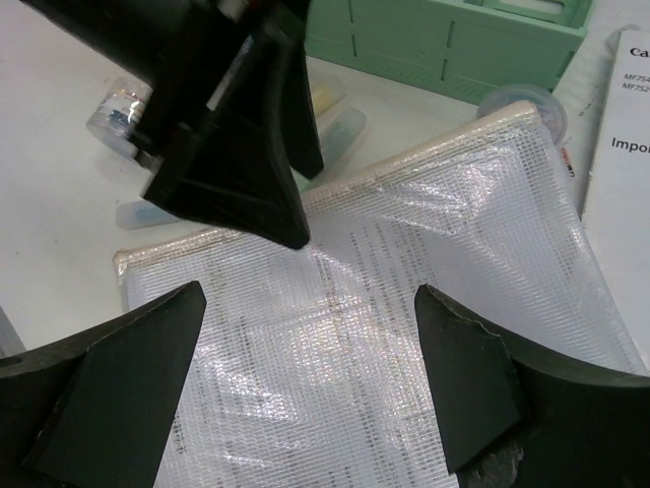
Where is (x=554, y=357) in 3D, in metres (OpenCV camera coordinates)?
(0.048, 0.022, 0.082)

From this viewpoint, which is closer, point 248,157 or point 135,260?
point 248,157

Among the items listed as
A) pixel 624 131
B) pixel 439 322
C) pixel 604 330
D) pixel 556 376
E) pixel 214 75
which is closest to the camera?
pixel 556 376

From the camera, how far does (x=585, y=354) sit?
25.4 cm

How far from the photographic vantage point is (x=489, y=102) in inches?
11.48

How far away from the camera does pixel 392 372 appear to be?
26.9 centimetres

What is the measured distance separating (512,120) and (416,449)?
8.70 inches

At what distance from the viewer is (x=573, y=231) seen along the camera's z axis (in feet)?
0.833

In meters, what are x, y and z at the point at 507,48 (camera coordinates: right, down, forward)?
(0.127, -0.141, 0.274)

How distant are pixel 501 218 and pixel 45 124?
1.442 feet

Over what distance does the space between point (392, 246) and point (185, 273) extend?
160mm

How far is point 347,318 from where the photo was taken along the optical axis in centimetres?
28.7

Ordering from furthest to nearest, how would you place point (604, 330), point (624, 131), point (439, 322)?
1. point (624, 131)
2. point (604, 330)
3. point (439, 322)

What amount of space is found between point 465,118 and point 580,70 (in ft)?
0.345

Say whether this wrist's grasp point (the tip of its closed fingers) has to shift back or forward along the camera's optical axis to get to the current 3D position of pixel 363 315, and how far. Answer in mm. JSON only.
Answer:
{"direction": "forward", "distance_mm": 138}

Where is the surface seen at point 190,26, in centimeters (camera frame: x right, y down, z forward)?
(-4.8, -8.0, 14.1)

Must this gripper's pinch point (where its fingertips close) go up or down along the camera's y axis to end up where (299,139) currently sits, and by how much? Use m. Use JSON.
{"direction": "up", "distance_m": 0.085}

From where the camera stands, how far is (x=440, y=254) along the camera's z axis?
28.0 centimetres

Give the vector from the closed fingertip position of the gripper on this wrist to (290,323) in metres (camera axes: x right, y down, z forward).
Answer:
(-0.019, 0.037, 0.140)

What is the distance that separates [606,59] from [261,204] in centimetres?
33.3

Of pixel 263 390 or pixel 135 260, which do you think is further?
pixel 135 260

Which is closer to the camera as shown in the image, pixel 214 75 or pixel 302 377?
pixel 214 75

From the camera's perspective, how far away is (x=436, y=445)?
258 mm

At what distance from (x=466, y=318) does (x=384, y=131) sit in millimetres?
264

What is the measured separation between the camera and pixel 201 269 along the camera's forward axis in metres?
0.307

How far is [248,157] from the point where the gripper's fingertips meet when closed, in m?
0.066

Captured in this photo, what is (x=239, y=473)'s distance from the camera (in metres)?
0.275
